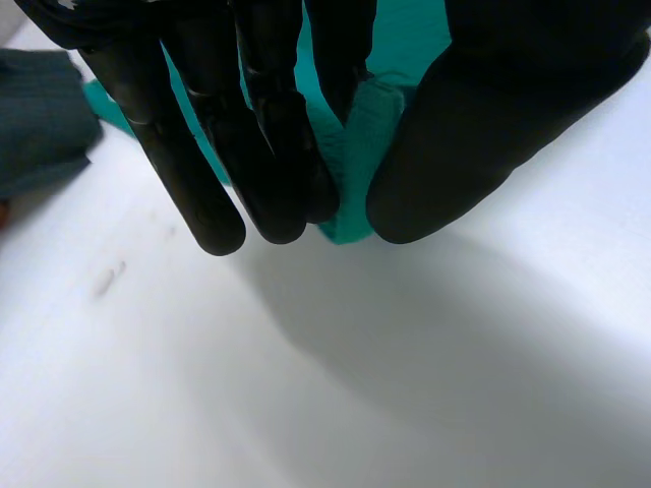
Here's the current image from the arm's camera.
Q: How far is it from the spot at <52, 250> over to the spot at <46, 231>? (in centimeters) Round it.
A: approx. 2 cm
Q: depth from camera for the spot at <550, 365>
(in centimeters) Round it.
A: approx. 15 cm
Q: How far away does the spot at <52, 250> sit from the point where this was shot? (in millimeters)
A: approx. 263 mm
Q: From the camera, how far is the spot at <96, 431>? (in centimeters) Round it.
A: approx. 20 cm
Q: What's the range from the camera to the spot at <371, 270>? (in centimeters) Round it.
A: approx. 18 cm
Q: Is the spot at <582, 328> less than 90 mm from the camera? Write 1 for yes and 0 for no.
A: 0
